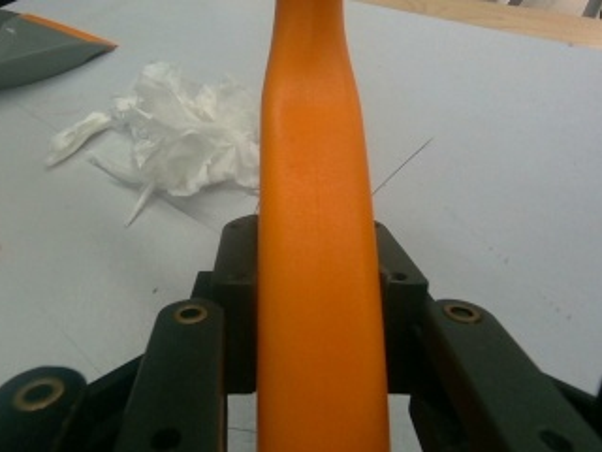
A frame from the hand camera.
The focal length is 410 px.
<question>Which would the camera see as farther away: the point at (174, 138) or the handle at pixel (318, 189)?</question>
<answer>The point at (174, 138) is deeper.</answer>
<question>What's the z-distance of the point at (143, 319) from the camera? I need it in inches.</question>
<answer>Roughly 7.8 in from the viewpoint.</answer>
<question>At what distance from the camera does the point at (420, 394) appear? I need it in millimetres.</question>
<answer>It's about 75 mm away.</answer>
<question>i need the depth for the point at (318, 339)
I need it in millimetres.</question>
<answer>It's 69 mm away.</answer>
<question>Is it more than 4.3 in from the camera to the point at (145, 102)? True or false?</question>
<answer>True</answer>
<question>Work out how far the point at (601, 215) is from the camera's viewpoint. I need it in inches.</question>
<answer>Its depth is about 9.0 in.</answer>
